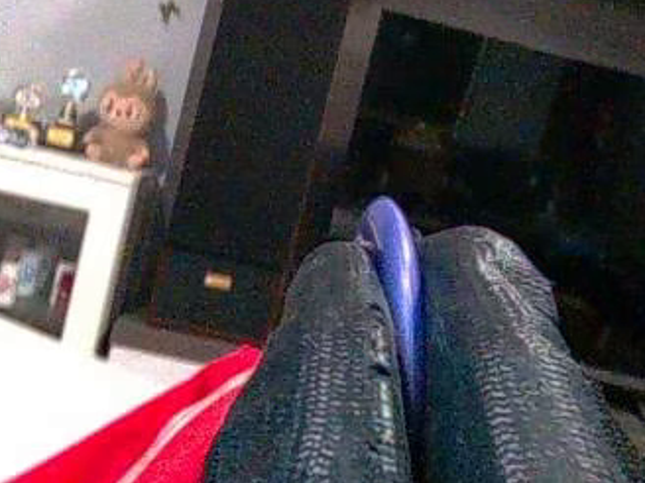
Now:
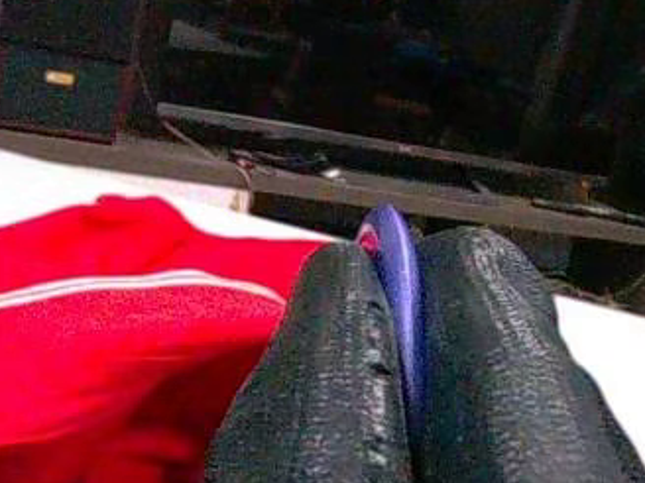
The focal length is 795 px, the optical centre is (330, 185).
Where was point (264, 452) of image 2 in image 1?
on the gripper
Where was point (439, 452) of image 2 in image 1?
on the gripper
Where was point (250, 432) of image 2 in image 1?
on the gripper
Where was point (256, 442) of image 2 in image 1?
on the gripper
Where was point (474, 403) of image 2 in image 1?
on the gripper
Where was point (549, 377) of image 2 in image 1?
on the gripper
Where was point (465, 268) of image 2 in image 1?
on the gripper
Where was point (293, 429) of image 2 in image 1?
on the gripper
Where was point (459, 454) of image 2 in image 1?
on the gripper
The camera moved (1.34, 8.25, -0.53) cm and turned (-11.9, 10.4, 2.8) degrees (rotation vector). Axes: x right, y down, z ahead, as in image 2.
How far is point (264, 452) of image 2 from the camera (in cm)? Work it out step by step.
Same point in image 1: it moves with the camera, so can't triangulate
Depth by eye: about 6.2 cm
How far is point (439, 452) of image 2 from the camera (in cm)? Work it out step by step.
Same point in image 1: it moves with the camera, so can't triangulate
Depth by eye: about 6.6 cm
